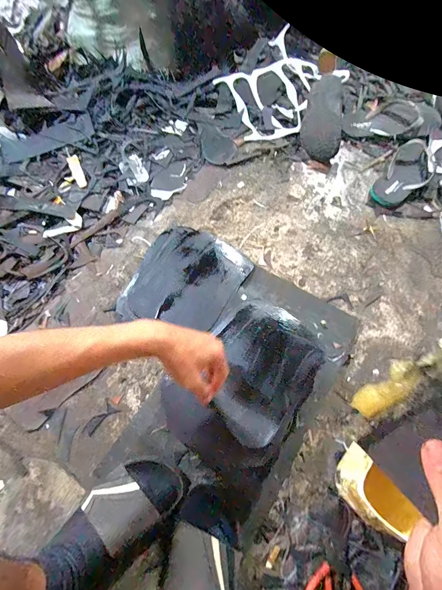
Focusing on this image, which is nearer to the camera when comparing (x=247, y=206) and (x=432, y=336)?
(x=432, y=336)

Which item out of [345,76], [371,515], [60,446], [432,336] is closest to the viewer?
[371,515]

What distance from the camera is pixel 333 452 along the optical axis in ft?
1.759

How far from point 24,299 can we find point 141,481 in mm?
490

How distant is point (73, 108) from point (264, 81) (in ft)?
1.838

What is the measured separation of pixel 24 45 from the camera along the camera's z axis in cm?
96.9

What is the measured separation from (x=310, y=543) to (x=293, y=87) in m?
1.087

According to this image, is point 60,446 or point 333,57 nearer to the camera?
point 60,446

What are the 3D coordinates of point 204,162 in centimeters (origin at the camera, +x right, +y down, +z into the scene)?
(-4.4, -36.4, 80.8)

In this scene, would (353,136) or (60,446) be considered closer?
(60,446)

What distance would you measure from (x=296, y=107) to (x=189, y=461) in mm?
926

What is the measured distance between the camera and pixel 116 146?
0.809 meters

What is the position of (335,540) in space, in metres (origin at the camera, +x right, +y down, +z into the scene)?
(0.189, 0.405, 0.483)

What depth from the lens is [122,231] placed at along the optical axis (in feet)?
2.469

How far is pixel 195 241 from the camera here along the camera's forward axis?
674 mm

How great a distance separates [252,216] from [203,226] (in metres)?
0.130

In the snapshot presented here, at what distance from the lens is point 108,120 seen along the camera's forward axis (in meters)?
0.821

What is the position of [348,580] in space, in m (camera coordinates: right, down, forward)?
(0.199, 0.444, 0.456)

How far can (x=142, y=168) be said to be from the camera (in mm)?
800

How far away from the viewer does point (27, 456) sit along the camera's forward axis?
1.703 ft

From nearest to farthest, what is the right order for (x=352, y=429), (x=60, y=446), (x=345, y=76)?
(x=352, y=429) < (x=60, y=446) < (x=345, y=76)

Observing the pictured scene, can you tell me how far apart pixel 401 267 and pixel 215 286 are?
0.442 meters

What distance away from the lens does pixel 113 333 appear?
335 mm
